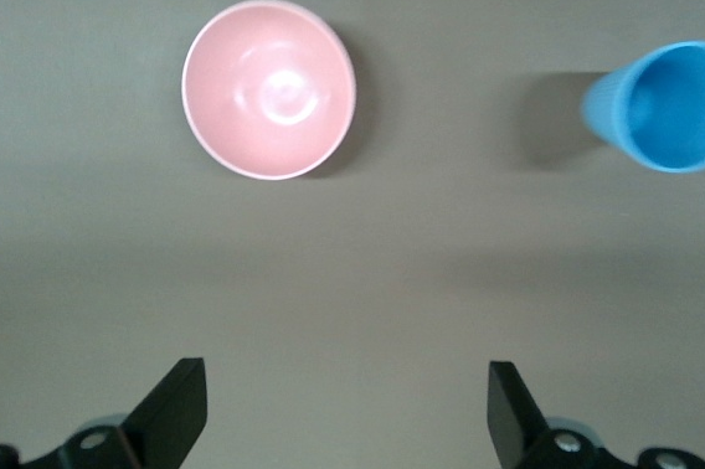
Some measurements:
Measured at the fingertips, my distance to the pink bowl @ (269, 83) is 11.9 inches.
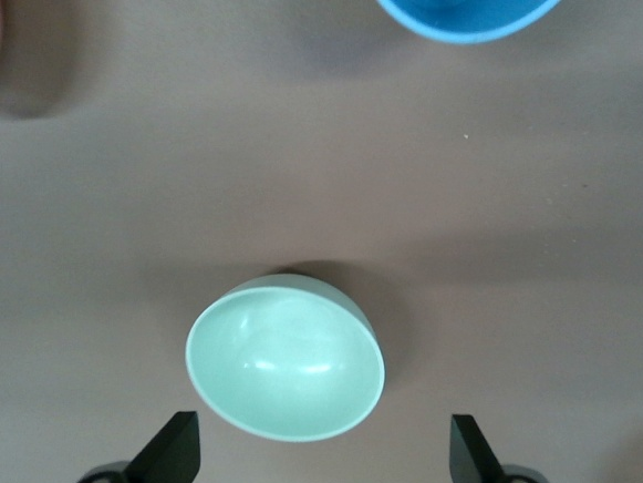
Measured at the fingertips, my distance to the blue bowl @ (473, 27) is 6.3 inches.
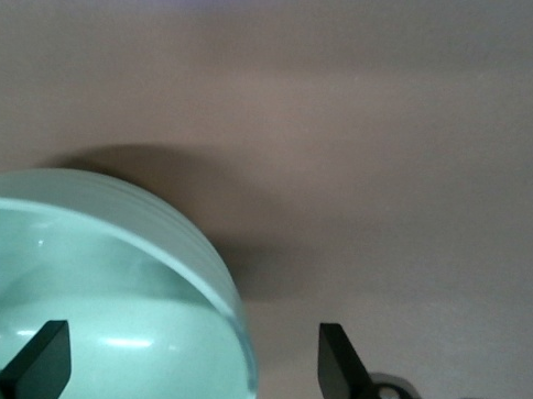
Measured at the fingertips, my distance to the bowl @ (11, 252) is 3.3 inches.
